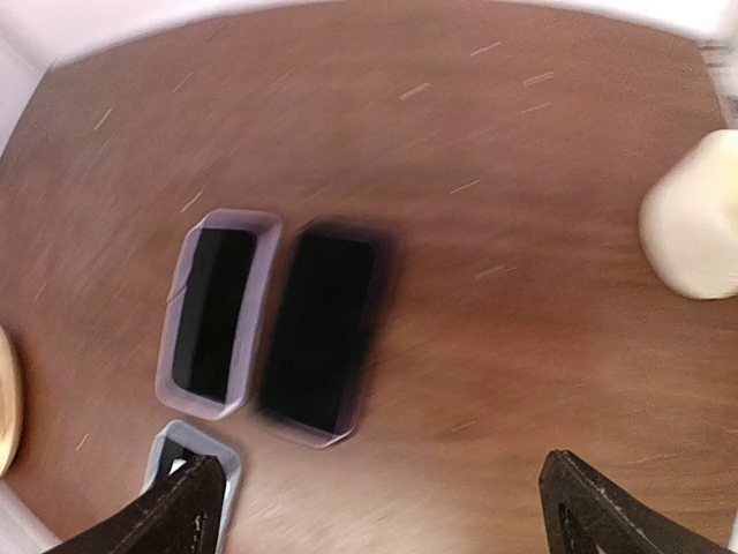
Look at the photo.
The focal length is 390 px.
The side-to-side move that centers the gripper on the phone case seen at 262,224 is 89 millimeters to the left.
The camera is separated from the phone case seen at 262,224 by 291 millimeters.
